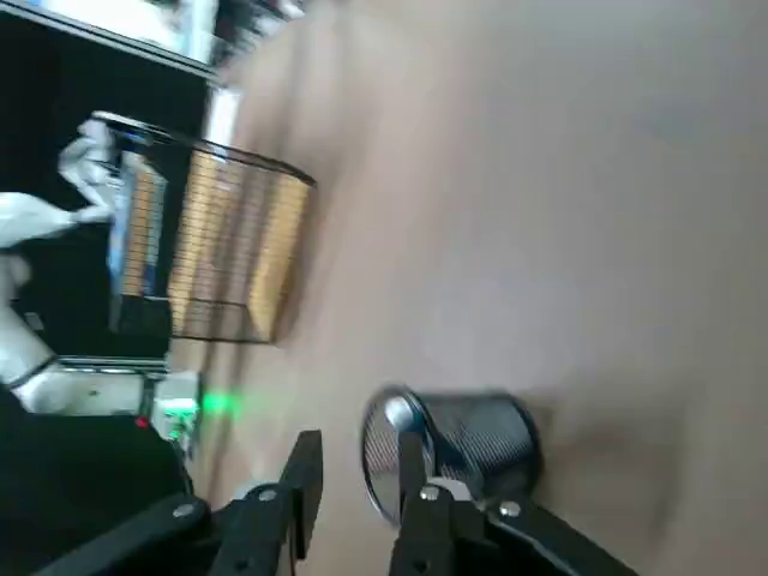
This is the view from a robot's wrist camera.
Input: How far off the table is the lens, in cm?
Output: roughly 27.3 centimeters
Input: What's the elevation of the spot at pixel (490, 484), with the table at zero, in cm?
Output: roughly 4.3 centimeters
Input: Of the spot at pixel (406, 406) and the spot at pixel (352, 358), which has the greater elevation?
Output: the spot at pixel (406, 406)
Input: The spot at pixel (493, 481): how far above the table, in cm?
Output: roughly 4.1 centimeters
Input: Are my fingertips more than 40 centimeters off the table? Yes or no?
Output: no
